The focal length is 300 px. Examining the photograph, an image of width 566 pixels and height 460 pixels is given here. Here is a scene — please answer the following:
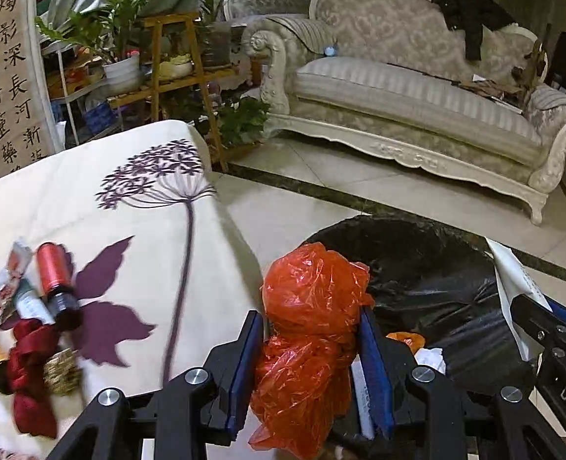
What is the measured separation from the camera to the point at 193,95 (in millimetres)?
1191

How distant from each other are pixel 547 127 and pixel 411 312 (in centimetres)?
141.2

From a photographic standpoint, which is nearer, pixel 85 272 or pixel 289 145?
pixel 85 272

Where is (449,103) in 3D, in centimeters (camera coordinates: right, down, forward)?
(72.7, -57.8, 111.9)

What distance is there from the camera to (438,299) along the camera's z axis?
29.7 centimetres

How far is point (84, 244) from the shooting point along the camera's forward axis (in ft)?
0.657

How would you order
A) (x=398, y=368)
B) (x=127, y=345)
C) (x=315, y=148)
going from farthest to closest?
(x=315, y=148), (x=127, y=345), (x=398, y=368)

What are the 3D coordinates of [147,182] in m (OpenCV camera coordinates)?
(-0.126, -0.044, 0.257)

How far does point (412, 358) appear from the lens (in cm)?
8.0

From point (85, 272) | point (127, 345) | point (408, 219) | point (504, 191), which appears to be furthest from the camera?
point (504, 191)

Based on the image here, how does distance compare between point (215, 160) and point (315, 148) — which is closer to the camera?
point (215, 160)

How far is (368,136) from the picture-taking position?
55.01 inches

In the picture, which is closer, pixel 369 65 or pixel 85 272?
pixel 85 272

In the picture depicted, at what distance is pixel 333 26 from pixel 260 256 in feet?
5.245

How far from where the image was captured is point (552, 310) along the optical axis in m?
0.121

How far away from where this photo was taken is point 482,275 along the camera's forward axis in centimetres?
29.0

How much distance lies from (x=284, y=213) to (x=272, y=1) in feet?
9.354

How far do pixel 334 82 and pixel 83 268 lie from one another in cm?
135.6

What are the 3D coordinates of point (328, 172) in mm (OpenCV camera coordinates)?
(220, -280, 1442)

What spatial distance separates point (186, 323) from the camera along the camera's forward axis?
0.508ft

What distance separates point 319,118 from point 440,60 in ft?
2.966

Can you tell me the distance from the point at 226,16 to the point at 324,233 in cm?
294.9

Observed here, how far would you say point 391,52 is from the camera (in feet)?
5.124
